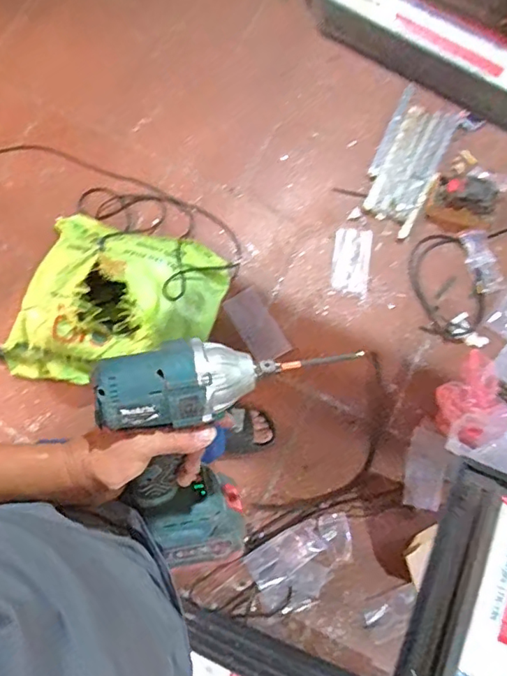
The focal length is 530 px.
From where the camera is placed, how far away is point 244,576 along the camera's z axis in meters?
1.213

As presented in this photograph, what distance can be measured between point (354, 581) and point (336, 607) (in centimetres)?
7.2

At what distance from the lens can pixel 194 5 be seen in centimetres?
159.4

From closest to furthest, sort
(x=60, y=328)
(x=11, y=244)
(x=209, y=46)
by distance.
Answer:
(x=60, y=328) → (x=11, y=244) → (x=209, y=46)

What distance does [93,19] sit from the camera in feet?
5.008

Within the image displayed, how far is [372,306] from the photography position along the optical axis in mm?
1376

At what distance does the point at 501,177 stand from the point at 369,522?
98.7 cm

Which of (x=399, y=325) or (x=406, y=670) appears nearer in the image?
(x=406, y=670)

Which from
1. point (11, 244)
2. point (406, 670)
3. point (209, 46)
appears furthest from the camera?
point (209, 46)

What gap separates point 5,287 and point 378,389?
962mm

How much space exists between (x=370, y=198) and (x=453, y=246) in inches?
10.08

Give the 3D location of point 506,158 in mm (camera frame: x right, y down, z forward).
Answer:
(720, -509, 1508)

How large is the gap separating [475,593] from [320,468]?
89.2 centimetres

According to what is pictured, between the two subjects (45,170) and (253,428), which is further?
(45,170)

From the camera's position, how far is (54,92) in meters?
1.438

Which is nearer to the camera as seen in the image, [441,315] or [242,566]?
[242,566]

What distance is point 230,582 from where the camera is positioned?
1.211m

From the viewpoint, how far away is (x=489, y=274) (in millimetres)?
1414

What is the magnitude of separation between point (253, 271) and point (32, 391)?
617 mm

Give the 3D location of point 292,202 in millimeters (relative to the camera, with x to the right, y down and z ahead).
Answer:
(106, -368, 1444)

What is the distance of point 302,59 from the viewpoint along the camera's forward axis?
5.090ft

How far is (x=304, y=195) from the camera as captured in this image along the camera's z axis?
1.451 metres

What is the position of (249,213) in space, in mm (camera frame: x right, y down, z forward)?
(-10, -336, 1428)
